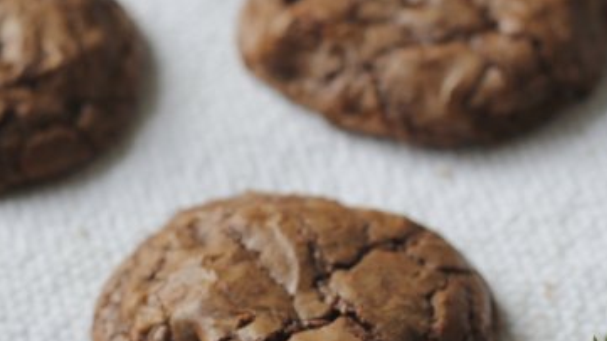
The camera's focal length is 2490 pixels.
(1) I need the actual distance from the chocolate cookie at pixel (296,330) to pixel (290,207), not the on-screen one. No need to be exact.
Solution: 23 millimeters
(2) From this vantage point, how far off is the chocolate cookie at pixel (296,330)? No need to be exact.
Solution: 361 millimeters
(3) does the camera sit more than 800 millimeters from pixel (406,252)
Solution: nope
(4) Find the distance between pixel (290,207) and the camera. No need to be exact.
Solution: 376 millimeters
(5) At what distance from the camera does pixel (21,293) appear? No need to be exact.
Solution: 383 millimeters
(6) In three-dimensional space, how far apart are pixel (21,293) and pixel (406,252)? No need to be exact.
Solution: 60 millimeters
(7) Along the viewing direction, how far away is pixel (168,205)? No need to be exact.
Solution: 396 millimeters
